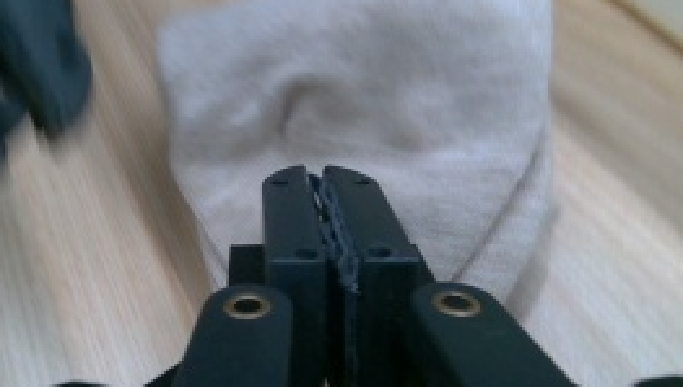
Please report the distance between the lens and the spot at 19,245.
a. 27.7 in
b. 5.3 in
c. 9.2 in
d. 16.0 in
b.
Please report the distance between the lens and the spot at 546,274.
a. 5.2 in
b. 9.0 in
a.
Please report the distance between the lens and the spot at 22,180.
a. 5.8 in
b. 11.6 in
a.
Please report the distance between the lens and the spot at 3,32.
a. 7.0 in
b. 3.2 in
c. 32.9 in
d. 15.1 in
b.
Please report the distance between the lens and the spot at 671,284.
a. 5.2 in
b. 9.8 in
a.
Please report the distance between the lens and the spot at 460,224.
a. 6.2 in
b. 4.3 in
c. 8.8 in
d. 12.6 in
b.
